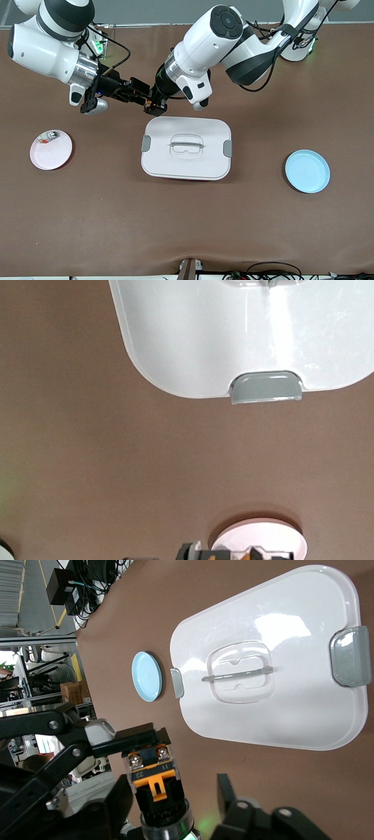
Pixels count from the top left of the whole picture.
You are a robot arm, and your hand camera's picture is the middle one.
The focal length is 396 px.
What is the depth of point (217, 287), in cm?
29.4
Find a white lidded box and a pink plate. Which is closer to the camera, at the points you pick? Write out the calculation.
White lidded box: pixel (211, 306), depth ≈ 30.3 cm
Pink plate: pixel (261, 538), depth ≈ 71.5 cm
Comparison: 30.3 < 71.5
Closer: white lidded box
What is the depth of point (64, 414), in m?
0.539
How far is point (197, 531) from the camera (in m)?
0.719
